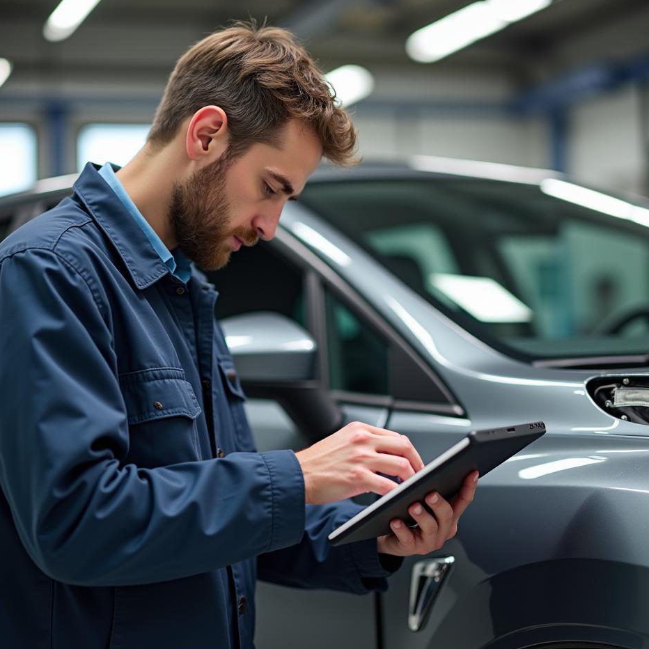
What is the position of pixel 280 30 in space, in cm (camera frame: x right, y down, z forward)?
(-7, -47, 145)

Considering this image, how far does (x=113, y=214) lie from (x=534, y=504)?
0.72 meters

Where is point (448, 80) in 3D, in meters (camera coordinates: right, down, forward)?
(1.56, -3.07, 11.38)

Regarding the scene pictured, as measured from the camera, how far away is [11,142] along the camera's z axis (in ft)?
32.1

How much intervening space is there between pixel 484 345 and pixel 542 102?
991cm

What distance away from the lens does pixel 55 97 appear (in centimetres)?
974

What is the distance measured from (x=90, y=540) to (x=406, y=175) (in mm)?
1565

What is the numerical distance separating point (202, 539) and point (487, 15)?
772cm

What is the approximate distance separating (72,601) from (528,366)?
84 centimetres

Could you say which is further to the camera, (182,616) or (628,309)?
(628,309)

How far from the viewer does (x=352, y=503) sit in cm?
150

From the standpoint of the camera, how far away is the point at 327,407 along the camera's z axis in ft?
5.56

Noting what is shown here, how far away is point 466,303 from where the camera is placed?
7.34ft

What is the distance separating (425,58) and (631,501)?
29.2ft

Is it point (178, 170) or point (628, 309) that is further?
point (628, 309)

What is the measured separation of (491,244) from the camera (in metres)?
3.19

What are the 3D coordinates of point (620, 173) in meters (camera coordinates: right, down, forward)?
(3.40, -1.74, 10.41)

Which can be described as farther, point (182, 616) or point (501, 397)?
point (501, 397)

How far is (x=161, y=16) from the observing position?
970 centimetres

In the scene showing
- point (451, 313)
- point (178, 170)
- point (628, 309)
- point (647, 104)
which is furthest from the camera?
point (647, 104)

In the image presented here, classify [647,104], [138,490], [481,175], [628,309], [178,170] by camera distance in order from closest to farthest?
[138,490]
[178,170]
[481,175]
[628,309]
[647,104]

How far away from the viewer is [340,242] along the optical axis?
1814 millimetres

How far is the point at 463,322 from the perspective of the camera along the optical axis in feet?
5.49
